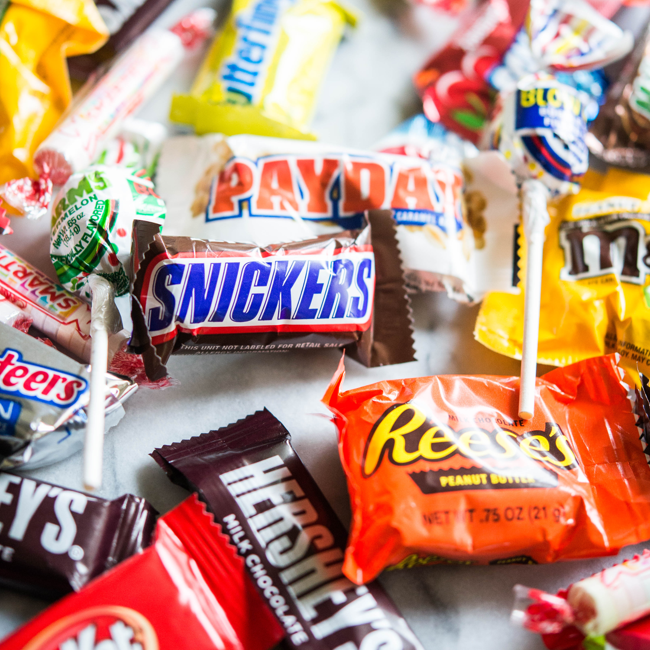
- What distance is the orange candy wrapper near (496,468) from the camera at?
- 26.4 centimeters
